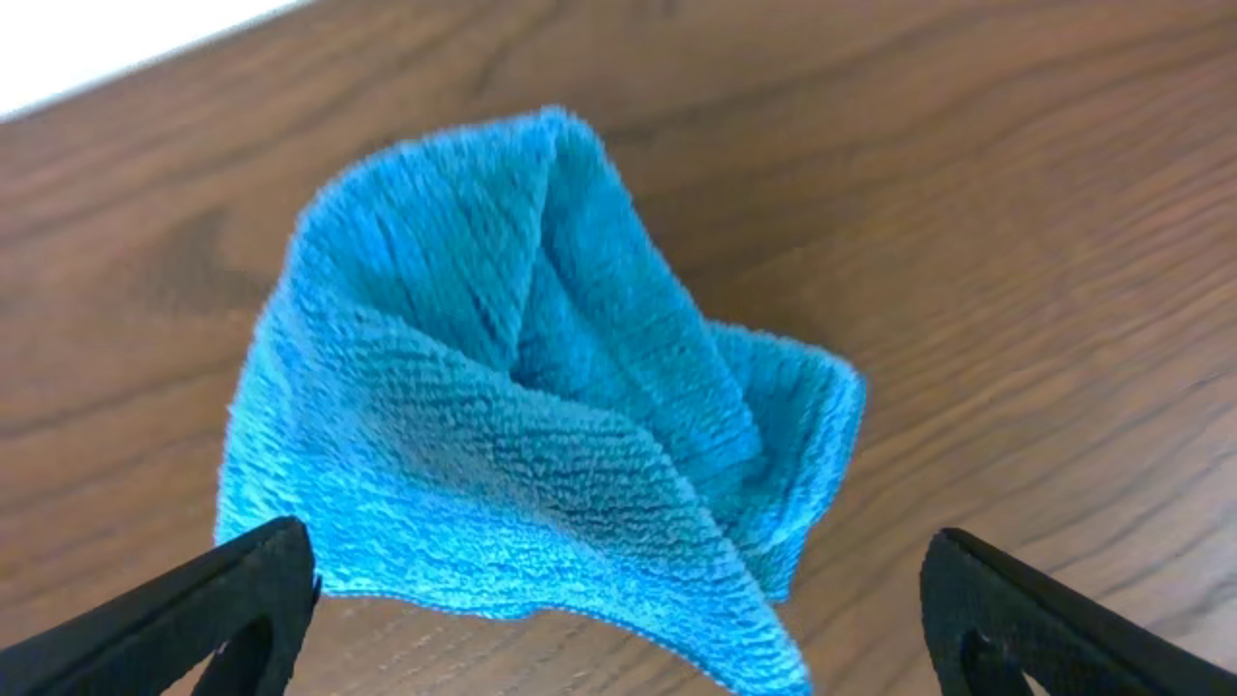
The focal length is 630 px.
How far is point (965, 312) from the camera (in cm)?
20.0
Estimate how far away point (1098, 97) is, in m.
0.215
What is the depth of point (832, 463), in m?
0.163
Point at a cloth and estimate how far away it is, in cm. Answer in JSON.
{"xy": [538, 445], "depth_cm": 12.9}
